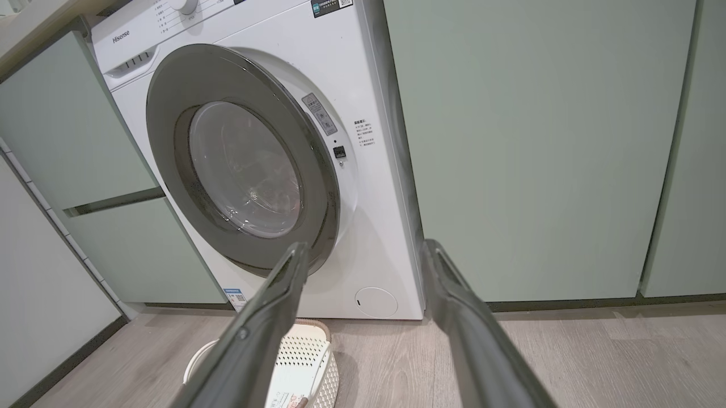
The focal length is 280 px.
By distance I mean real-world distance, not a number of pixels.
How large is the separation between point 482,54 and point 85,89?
87.8 centimetres

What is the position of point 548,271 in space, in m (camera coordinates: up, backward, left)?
(-0.141, -0.581, -0.391)

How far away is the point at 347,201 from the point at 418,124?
0.225m

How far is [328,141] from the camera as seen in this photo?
56.5 cm

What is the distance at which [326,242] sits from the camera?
605mm

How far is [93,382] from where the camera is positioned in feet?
2.812

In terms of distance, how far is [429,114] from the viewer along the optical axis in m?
0.487

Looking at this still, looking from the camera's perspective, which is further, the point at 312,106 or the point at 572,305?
the point at 572,305

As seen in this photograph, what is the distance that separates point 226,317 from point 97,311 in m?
0.574

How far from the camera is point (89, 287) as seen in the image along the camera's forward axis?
3.400 ft

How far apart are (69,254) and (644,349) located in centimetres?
174.2

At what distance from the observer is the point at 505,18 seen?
15.91 inches

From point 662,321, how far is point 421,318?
538mm

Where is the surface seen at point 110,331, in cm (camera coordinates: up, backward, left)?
(-51.8, -108.8, 104.6)

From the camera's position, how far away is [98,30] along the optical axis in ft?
1.774

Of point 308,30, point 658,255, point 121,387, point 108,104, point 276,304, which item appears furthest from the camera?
point 121,387

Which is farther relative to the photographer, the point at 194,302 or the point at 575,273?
the point at 194,302

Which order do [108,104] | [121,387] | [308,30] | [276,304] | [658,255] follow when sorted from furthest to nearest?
[121,387] > [108,104] > [658,255] > [308,30] > [276,304]

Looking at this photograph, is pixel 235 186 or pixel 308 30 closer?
pixel 308 30

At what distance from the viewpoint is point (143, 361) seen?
2.916 feet

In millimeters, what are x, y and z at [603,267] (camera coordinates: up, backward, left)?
(-127, -551, -488)

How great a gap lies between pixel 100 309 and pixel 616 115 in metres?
1.698

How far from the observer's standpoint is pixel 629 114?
1.391 ft
